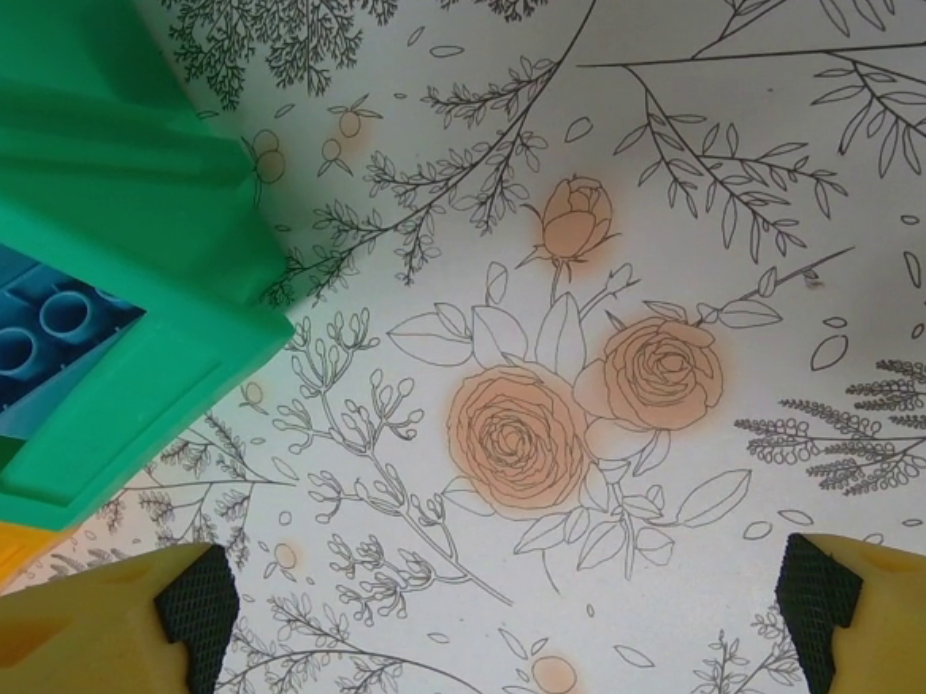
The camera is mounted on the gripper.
**Question:** Would you need to add to the blue legos at pixel (43,333)'s x-coordinate to reach the centre's x?
**Answer:** yes

**Question:** After mirroring the image top-to-bottom, is the blue legos at pixel (43,333) on the right or left side?
**Answer:** left

